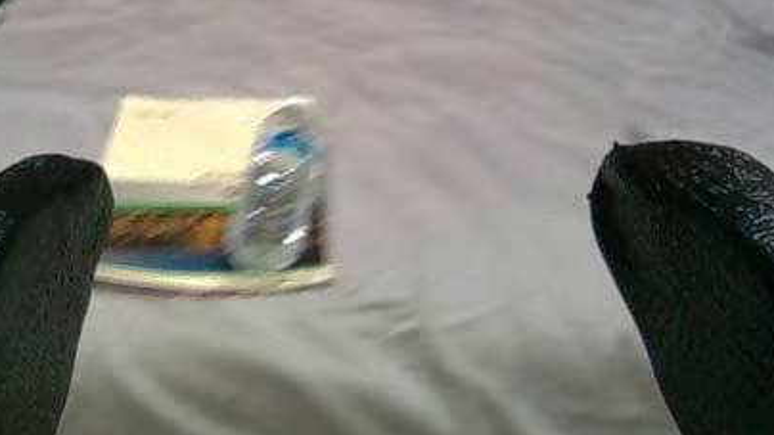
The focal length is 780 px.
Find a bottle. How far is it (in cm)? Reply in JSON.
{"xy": [269, 227], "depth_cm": 58.6}
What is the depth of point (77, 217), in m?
0.092
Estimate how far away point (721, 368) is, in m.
0.074
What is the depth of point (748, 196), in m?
0.075
